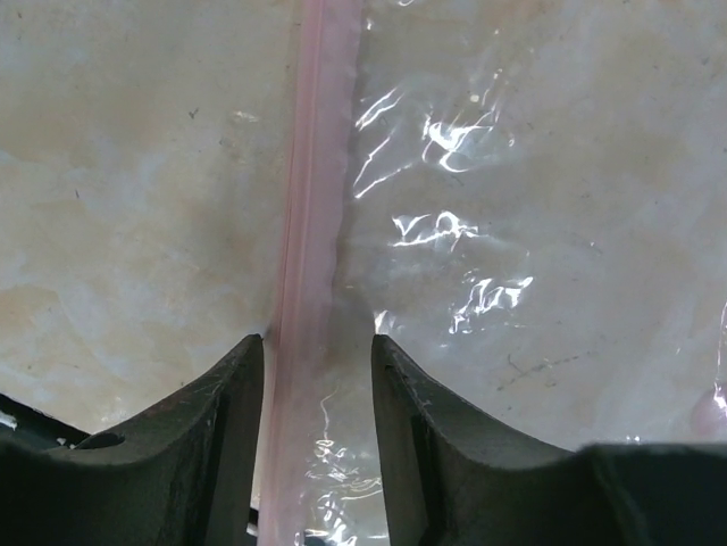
Q1. Looking at this photo, what's the depth of the beige marbled table at (21, 171) in inches?
A1. 5.1in

